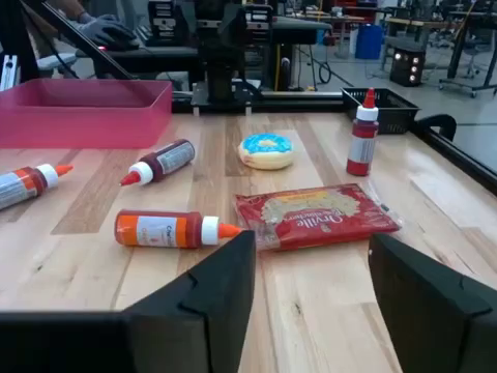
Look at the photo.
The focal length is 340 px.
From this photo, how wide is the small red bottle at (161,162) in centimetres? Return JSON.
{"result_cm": 3.5}

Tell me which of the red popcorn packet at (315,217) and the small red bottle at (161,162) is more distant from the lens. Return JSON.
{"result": "small red bottle"}

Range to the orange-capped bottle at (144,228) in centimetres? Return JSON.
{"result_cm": 31.3}

